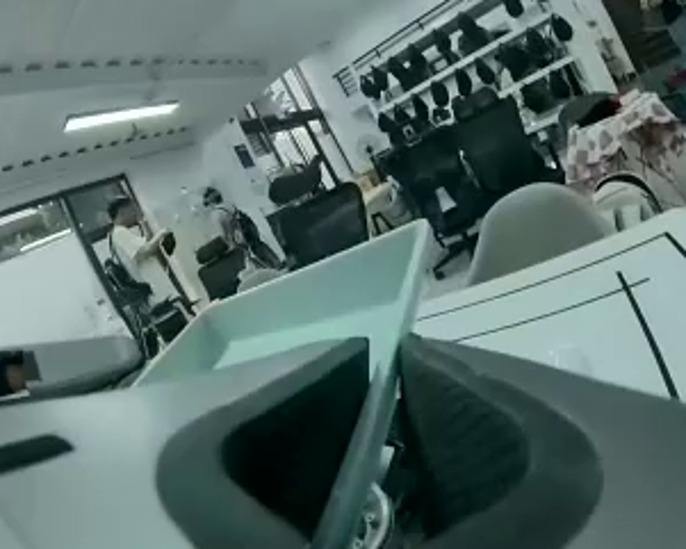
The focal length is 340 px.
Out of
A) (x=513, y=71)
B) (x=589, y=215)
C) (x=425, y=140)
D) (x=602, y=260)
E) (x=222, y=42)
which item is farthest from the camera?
(x=222, y=42)

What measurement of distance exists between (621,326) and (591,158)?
144.8 centimetres

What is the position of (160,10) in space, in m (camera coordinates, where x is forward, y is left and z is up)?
(1.928, 1.456, 1.850)

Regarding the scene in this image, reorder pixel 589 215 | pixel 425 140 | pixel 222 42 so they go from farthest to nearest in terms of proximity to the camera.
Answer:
pixel 222 42
pixel 425 140
pixel 589 215

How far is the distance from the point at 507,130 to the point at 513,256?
5.103ft

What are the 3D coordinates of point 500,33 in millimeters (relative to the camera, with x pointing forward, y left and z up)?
(2128, -1284, 1919)

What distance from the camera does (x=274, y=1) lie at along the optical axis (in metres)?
2.46

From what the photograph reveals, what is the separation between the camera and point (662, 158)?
1.21m

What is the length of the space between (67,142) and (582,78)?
5286 mm

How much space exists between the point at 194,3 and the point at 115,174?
2697 millimetres

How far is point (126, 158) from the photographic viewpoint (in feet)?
13.10

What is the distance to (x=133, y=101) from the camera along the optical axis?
9.935 ft

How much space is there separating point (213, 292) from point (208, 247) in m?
0.41

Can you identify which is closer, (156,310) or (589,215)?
(589,215)

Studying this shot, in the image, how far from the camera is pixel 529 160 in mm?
1886

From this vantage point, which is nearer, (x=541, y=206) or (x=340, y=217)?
(x=541, y=206)

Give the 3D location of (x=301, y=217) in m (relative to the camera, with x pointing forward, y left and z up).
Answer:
(1.609, 0.196, 0.262)

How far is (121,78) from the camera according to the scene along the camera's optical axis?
235.7 cm

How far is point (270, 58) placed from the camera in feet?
11.81

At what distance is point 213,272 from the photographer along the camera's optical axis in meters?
3.05

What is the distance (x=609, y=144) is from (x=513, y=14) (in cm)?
169.8

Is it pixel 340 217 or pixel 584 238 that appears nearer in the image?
pixel 584 238

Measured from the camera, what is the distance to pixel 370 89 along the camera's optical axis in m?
2.82
